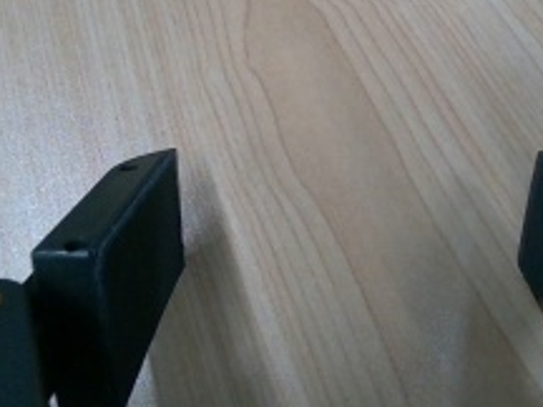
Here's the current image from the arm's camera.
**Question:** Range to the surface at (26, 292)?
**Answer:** around 6.6 cm

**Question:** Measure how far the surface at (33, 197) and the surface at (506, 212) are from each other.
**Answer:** around 9.8 cm

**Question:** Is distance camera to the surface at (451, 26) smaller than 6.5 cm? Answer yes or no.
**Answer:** no

